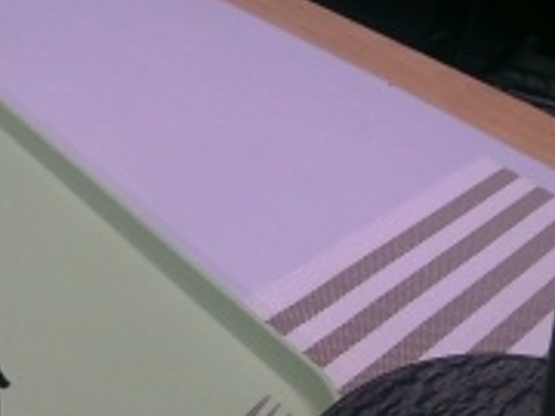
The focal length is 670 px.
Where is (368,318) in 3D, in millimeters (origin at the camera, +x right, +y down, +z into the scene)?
(41, 51, 306)

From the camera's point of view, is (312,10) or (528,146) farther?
(312,10)

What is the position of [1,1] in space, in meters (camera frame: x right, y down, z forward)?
(-0.226, -0.169, 0.541)

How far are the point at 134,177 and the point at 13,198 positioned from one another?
67 mm

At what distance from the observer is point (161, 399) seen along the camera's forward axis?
9.98 inches

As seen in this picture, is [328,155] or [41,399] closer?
[41,399]

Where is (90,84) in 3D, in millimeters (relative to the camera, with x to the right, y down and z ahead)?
(-126, -83, 448)

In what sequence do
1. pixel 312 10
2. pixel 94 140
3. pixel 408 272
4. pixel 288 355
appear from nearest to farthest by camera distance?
1. pixel 288 355
2. pixel 408 272
3. pixel 94 140
4. pixel 312 10

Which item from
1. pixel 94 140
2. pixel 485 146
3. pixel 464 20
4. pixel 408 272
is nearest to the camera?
pixel 408 272

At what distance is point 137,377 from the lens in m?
0.260

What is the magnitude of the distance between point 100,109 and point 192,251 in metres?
0.147

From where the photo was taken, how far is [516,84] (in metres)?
2.003

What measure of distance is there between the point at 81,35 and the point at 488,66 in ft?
5.480

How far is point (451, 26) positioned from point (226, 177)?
1.562 metres

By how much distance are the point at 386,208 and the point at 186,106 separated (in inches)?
5.92

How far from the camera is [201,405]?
25.4 centimetres

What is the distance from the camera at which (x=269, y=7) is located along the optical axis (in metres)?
0.618

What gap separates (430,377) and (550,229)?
15.9cm

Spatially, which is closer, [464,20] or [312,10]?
[312,10]

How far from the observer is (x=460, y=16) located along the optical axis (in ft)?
5.933

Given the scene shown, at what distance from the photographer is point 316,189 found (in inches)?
15.05

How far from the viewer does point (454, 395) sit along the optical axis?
0.253 meters

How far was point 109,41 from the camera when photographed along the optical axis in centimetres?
50.4
